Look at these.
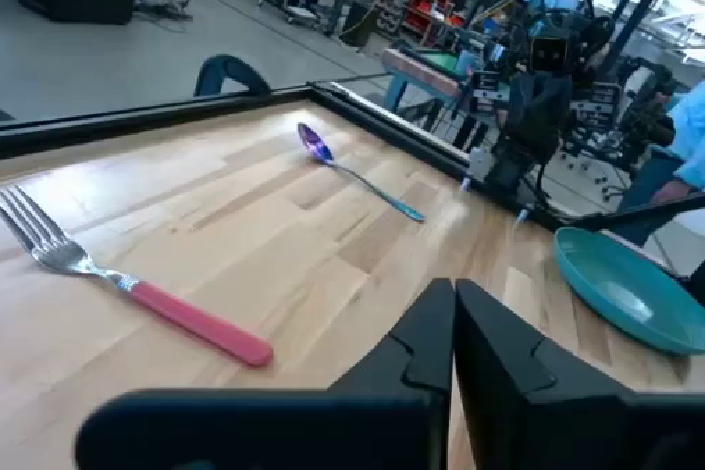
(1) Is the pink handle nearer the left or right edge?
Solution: Left.
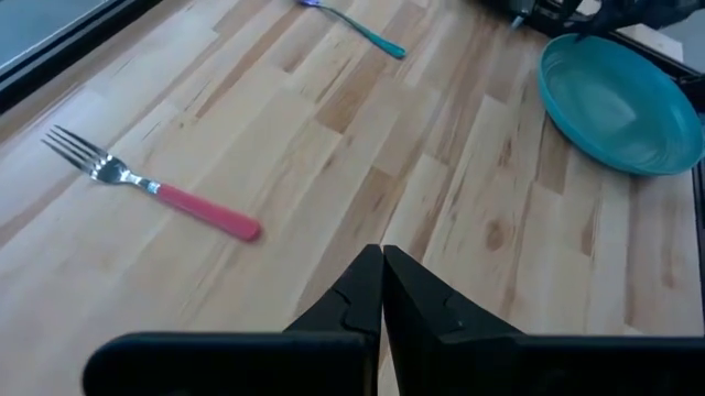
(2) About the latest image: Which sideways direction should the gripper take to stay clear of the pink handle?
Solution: Right.
